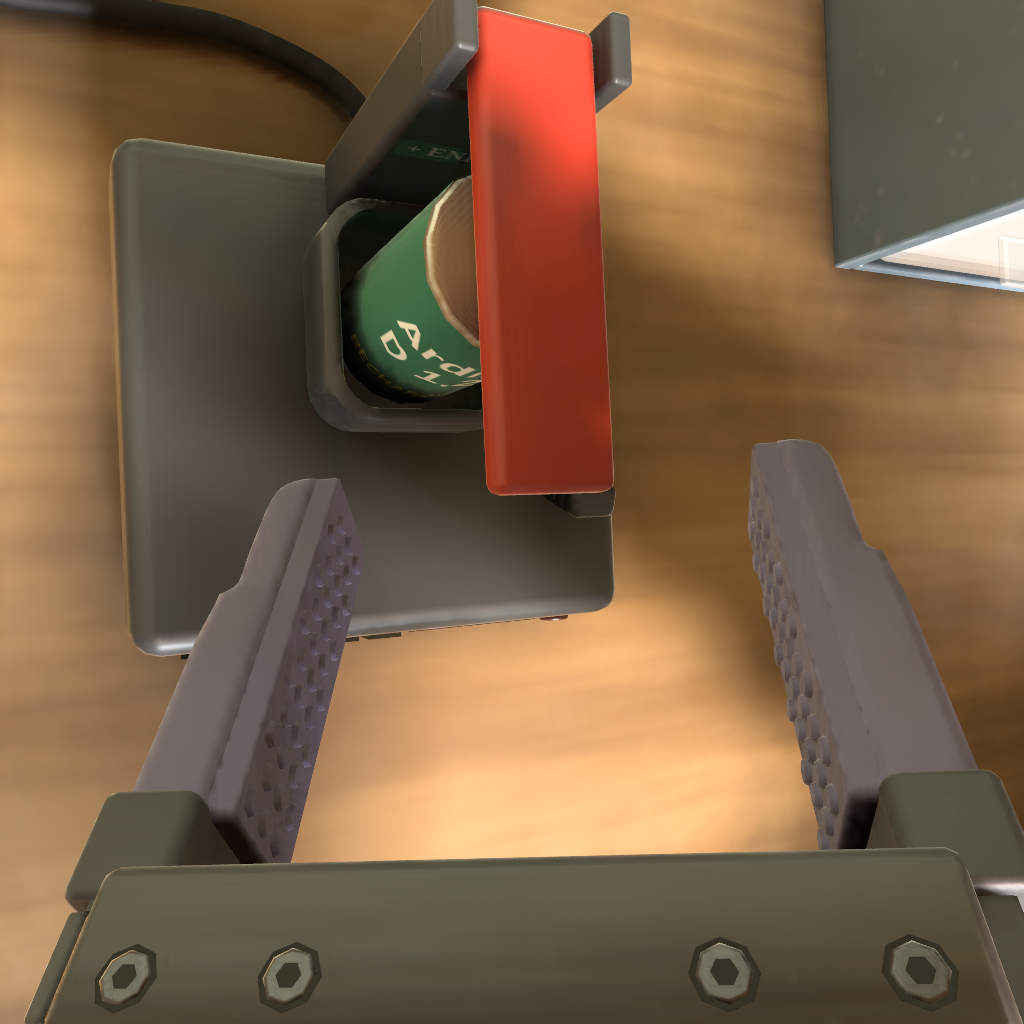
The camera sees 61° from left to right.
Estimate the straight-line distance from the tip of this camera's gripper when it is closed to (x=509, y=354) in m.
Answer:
0.024

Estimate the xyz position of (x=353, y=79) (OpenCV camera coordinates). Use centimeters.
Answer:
(-4.2, -11.3, 22.6)

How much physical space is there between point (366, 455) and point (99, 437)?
6.1 centimetres

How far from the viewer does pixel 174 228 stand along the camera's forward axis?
0.181 m

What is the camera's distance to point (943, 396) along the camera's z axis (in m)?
0.328

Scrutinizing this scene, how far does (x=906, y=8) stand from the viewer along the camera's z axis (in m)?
0.273

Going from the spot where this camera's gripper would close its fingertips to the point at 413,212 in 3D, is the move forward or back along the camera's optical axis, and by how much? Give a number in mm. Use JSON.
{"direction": "forward", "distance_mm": 50}

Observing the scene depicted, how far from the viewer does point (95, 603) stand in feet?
0.642

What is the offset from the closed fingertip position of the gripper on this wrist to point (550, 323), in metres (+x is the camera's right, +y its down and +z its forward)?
(0.001, -0.029, 0.007)

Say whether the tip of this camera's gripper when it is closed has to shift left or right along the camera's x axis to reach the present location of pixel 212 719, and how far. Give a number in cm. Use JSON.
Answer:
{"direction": "left", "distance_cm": 3.8}

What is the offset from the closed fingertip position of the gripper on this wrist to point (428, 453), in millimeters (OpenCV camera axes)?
(-25, -12, 75)

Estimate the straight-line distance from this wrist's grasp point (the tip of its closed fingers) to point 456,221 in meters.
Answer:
0.051

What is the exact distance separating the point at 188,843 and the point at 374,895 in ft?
0.086

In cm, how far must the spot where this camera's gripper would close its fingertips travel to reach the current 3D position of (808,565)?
4.2

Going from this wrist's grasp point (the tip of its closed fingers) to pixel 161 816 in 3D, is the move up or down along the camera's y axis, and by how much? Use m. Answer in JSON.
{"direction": "down", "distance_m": 0.031}

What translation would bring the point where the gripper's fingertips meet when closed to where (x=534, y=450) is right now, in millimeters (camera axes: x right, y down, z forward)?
(-2, -8, 5)

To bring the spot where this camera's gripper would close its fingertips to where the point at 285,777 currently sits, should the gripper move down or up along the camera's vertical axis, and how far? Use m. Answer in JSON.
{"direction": "down", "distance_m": 0.032}

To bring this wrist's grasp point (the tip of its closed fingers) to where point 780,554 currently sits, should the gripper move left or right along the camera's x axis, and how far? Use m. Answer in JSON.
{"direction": "right", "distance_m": 0.028}

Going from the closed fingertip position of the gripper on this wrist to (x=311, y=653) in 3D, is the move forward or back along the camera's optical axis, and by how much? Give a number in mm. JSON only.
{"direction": "back", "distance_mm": 18}

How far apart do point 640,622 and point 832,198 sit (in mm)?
165
